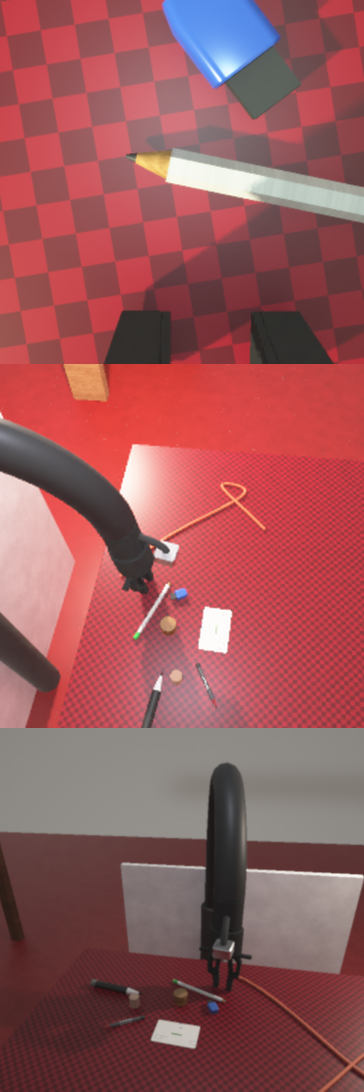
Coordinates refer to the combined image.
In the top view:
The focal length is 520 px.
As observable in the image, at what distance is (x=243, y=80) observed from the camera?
0.12m

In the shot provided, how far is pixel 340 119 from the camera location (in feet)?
0.41

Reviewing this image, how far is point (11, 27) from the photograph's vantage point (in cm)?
12.3

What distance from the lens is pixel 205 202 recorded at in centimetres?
12.7

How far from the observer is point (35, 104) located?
0.410 feet

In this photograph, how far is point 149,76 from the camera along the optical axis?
12.5cm

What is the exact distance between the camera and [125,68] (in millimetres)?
124

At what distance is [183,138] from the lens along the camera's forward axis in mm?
126

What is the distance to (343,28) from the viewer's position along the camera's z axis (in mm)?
124
